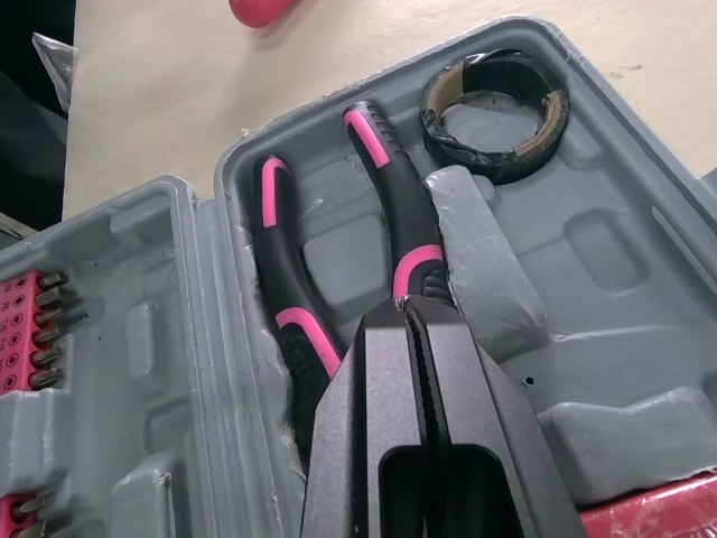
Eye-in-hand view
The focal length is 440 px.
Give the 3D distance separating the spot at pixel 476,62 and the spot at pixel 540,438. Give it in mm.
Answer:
About 121 mm.
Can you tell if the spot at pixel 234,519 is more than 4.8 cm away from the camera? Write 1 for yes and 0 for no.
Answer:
1
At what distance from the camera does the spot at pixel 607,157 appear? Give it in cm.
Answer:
About 12.5 cm.
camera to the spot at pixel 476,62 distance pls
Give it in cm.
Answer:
About 14.0 cm.
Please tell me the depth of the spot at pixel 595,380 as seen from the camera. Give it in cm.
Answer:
About 10.4 cm.
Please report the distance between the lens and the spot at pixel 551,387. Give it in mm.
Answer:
About 106 mm.
